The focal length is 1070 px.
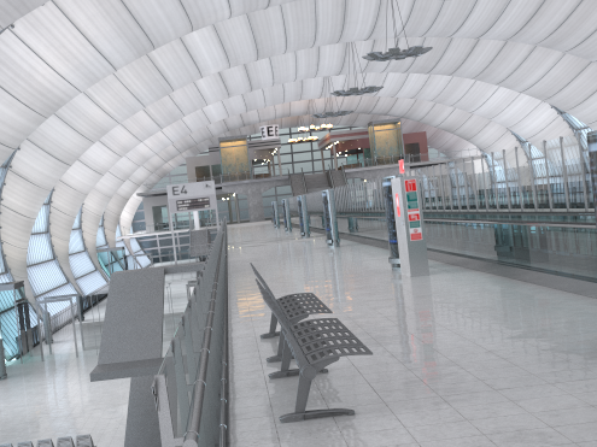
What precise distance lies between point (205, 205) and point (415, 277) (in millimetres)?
16467

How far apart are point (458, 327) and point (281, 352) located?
225cm

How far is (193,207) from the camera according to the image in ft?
114

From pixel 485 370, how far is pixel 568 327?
92.6 inches

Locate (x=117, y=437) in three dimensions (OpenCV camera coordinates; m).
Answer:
(-5.53, 6.56, 32.58)

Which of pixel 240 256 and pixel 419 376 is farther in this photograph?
pixel 240 256

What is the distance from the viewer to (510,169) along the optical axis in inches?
882

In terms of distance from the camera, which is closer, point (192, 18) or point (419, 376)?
point (419, 376)

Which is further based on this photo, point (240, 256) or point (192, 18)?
point (192, 18)

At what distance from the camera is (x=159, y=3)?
46.7 meters

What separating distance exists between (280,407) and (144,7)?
4036 centimetres

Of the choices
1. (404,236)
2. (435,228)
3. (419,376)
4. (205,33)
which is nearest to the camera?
(419,376)

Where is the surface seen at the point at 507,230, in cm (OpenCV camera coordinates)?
(335, 11, 1734)

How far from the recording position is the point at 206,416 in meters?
6.11

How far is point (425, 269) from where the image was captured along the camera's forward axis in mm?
19443

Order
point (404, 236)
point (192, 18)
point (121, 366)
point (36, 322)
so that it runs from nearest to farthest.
point (404, 236), point (121, 366), point (192, 18), point (36, 322)

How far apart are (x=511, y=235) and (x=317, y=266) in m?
8.86

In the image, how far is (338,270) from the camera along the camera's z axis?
23.3 m

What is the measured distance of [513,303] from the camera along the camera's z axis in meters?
13.6

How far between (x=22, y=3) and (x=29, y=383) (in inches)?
784

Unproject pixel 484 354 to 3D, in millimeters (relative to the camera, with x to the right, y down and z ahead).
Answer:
(1672, 1185, 9740)

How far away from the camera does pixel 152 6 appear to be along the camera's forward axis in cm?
4670

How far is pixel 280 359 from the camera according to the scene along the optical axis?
10.6m
